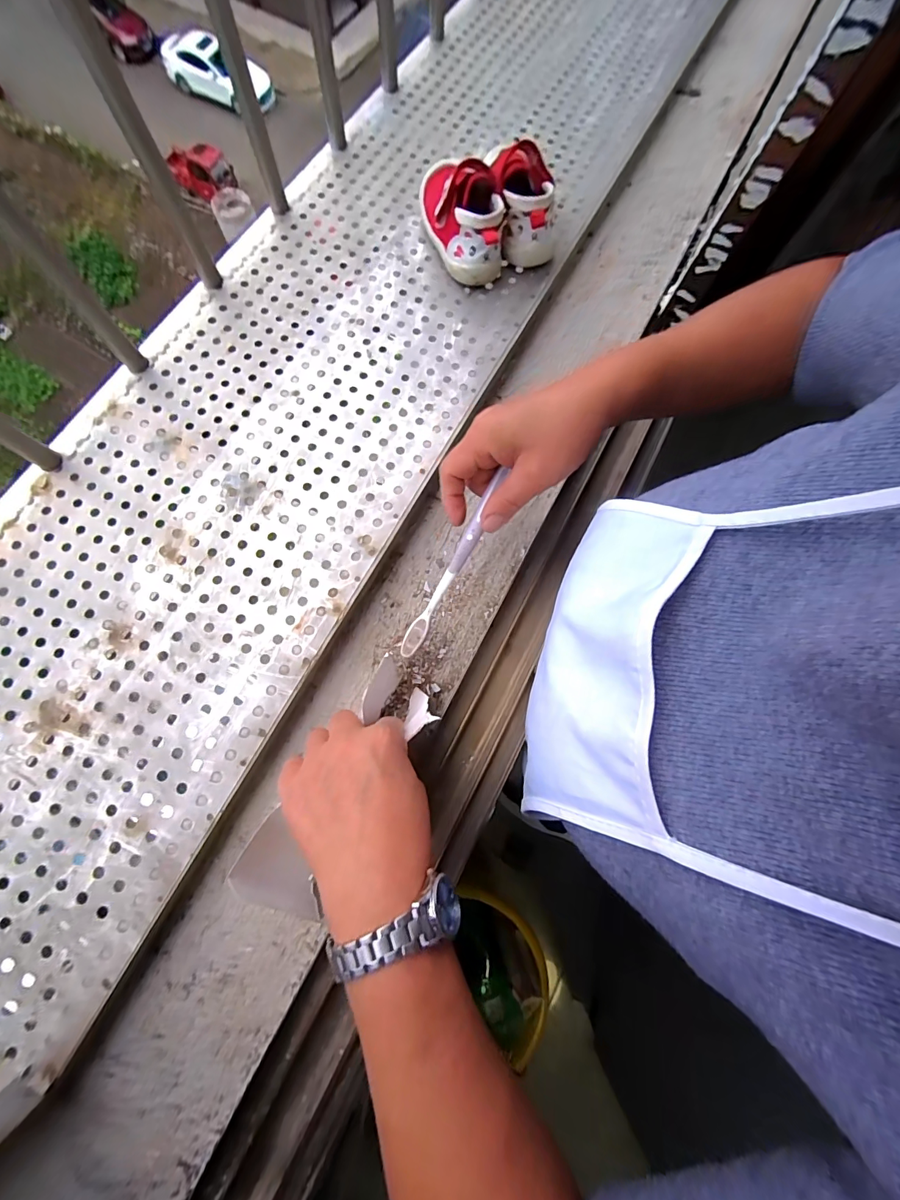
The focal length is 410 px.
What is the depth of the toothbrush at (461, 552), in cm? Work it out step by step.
Opposite edges: (506, 469), (402, 659)
Real size parallel to the image plane ~ 16.2 cm
Size in pixels = sqrt((506 - 402)**2 + (659 - 469)**2) = 217 px
Distance = focal length * real size / size in pixels = 410 * 16.2 / 217 = 30.6 cm
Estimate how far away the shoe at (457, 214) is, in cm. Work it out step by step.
Opposite edges: (454, 159), (475, 288)
Real size parallel to the image plane ~ 13.6 cm
Size in pixels = sqrt((475 - 454)**2 + (288 - 159)**2) = 131 px
Distance = focal length * real size / size in pixels = 410 * 13.6 / 131 = 42.6 cm
